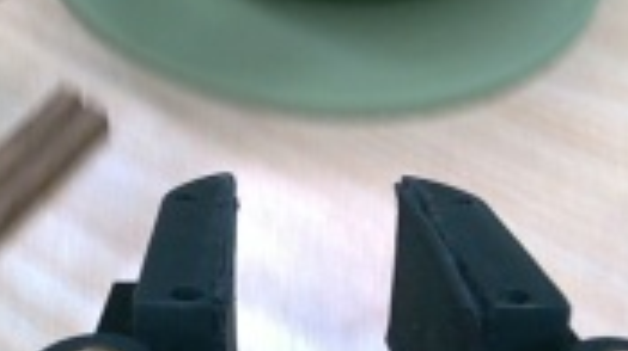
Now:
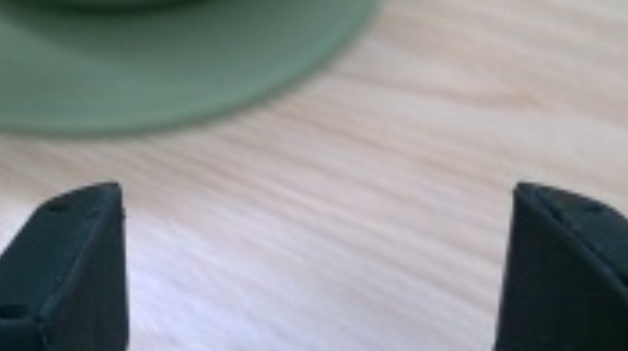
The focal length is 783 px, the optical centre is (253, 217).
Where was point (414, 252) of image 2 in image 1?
out of view
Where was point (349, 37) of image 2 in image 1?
[569, 41]
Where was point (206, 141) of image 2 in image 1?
[430, 131]
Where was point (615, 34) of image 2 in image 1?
out of view
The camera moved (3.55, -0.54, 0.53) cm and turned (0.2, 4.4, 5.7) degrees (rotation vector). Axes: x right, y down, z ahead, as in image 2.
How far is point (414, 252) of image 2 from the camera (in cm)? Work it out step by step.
Match in image 1: out of view, so can't triangulate
Depth by eye: about 16.5 cm
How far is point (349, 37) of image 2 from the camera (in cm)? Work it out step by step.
Match in image 1: (569, 41)
Lens distortion: small
Corrected for the turn = (569, 41) rotated by (-0.2, -4.4, -5.7) degrees = (483, 22)
Shift in x = 483 - 349 = 134 px
Pixels from centre = 483 - 253 = 230 px
Depth = (focal length * move right - pixels from centre * move ahead) / shift = (783 * 3.55 - 230 * 0.53) / 134 = (2779.65 - 121.9) / 134 = 2657.75 / 134 = 19.8 cm
